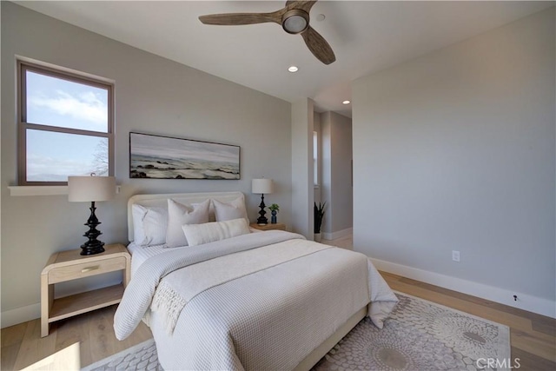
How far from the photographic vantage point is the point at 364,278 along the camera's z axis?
191cm

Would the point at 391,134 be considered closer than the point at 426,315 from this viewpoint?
No

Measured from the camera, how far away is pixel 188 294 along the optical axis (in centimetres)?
126

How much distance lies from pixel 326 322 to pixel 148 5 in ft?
9.78

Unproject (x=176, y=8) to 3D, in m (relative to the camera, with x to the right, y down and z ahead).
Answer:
(-0.93, -1.62, 2.06)

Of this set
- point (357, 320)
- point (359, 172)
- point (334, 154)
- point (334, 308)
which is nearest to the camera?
point (334, 308)

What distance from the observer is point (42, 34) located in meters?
2.13

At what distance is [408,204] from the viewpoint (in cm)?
299

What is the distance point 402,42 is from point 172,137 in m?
2.98

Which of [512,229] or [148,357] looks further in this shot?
[512,229]

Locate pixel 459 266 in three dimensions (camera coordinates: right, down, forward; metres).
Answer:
(2.10, 0.94, 2.61)

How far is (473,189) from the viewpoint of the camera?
2.51 metres

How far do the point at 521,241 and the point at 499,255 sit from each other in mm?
233

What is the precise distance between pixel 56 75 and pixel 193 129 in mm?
1410

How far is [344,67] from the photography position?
3.11m

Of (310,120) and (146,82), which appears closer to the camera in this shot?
(146,82)

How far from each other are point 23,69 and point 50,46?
0.32 m

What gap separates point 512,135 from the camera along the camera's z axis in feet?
7.51

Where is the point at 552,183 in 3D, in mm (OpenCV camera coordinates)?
(2550, -16, 2096)

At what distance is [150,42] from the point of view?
8.39ft

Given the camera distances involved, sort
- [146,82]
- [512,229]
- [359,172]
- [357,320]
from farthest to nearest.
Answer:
[359,172], [146,82], [512,229], [357,320]

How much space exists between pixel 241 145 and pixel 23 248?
2.66 metres

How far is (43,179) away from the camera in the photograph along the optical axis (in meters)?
2.18
